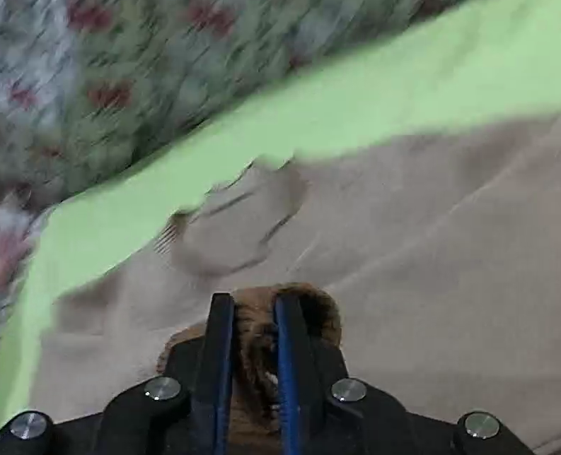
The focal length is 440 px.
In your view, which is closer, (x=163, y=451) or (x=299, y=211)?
(x=163, y=451)

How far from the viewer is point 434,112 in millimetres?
288

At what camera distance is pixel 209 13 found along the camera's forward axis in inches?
14.02

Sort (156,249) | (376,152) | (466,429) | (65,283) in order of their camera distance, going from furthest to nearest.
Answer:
(65,283), (156,249), (376,152), (466,429)

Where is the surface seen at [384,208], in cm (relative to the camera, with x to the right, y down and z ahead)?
(6.8, -1.2, 27.6)

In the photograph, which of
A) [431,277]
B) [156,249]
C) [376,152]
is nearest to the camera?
[431,277]

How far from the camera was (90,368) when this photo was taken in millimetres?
356

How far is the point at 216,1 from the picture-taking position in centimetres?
34.7

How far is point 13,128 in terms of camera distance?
0.463 m

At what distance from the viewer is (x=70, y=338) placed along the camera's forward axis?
382mm

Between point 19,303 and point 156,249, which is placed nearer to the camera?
point 156,249

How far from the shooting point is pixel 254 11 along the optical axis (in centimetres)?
35.4

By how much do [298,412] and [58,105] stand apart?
455 millimetres

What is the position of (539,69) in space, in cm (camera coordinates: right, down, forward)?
(18.2, -10.4, 24.7)

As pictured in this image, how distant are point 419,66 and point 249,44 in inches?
6.39

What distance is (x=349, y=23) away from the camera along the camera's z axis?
355 mm

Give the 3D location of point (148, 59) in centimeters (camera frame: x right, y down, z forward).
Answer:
(-13.1, -16.7, 39.7)

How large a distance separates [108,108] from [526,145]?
40.5 cm

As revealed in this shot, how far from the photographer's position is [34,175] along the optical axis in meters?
0.563

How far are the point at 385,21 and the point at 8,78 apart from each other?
1.351ft

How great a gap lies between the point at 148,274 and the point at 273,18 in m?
0.257

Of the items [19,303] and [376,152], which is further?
[19,303]

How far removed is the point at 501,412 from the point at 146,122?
0.439 metres
